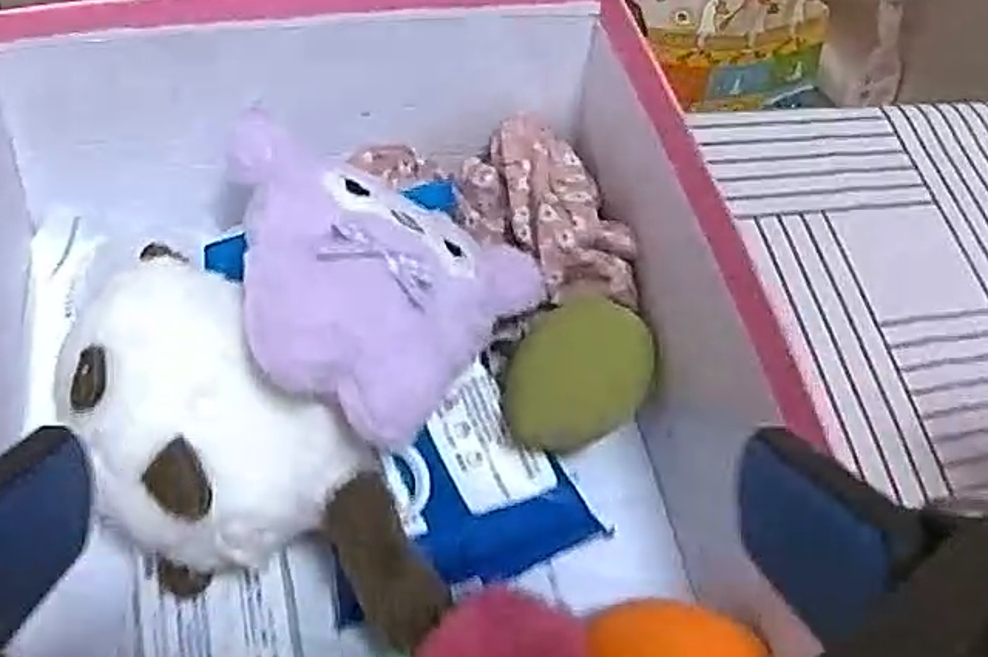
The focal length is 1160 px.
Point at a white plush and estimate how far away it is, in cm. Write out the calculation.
Position in the image: (162, 326)
Edges: (89, 300), (285, 543)
Span in the image = sqrt((285 - 89)**2 + (543 - 300)**2) = 312 px
Physical span ~ 7.9 cm
Depth = focal length * physical span / span in the image = 1160 * 7.9 / 312 = 29.4 cm
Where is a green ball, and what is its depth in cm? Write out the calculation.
Position in the image: (584, 367)
Edges: (543, 450), (617, 302)
Span in the image = sqrt((617 - 543)**2 + (450 - 302)**2) = 165 px
Physical span ~ 5.0 cm
Depth = focal length * physical span / span in the image = 1160 * 5.0 / 165 = 35.2 cm
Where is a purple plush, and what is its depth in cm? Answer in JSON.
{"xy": [369, 298], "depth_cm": 28.0}
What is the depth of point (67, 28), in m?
0.355
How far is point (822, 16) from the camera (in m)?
1.325
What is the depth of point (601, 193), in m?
0.383
